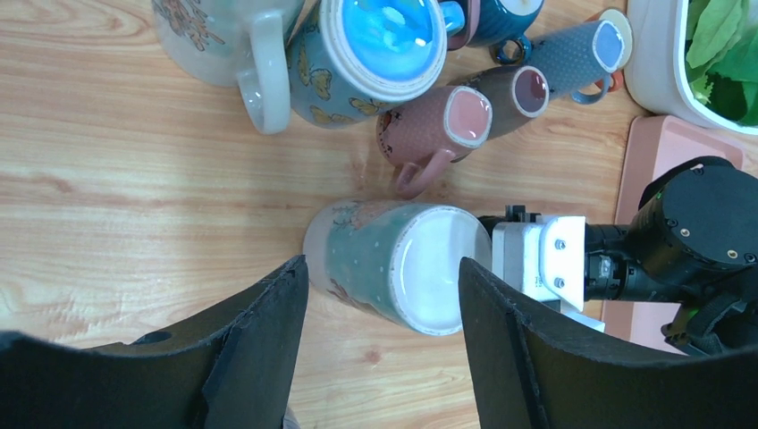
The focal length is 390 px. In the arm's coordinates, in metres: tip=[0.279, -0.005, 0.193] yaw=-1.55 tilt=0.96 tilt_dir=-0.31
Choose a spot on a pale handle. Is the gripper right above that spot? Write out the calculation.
Pale handle: pixel (261, 76)
Going straight down, the gripper lands at: (287, 237)
Offset right in the image: about -0.034 m
Offset up in the image: about 0.098 m
Image right, in the arm's axes = (cos(yaw), sin(yaw)) = (cos(-1.55), sin(-1.55)) = (0.021, -1.000)
Image up, in the arm's axes = (-sin(yaw), cos(yaw)) = (1.000, 0.021)
Move = offset right * image right + offset up * image up = -0.034 * (0.021, -1.000) + 0.098 * (1.000, 0.021) = (0.097, 0.036) m
New position = tip + move = (0.279, -0.005) + (0.097, 0.036) = (0.376, 0.031) m
Length of the move = sqrt(0.097^2 + 0.036^2) = 0.103 m
Lined up (within 0.02 m)? 0.103 >= 0.02, so no
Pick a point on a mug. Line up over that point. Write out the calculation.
Mug: pixel (385, 248)
Going straight down, the gripper lands at: (287, 237)
Offset right in the image: about 0.028 m
Offset up in the image: about 0.001 m
Image right, in the arm's axes = (cos(yaw), sin(yaw)) = (cos(-1.55), sin(-1.55)) = (0.021, -1.000)
Image up, in the arm's axes = (-sin(yaw), cos(yaw)) = (1.000, 0.021)
Move = offset right * image right + offset up * image up = 0.028 * (0.021, -1.000) + 0.001 * (1.000, 0.021) = (0.002, -0.028) m
New position = tip + move = (0.279, -0.005) + (0.002, -0.028) = (0.281, -0.033) m
Length of the move = sqrt(0.002^2 + (-0.028)^2) = 0.028 m
Already lined up (within 0.02 m)? 0.028 >= 0.02, so no
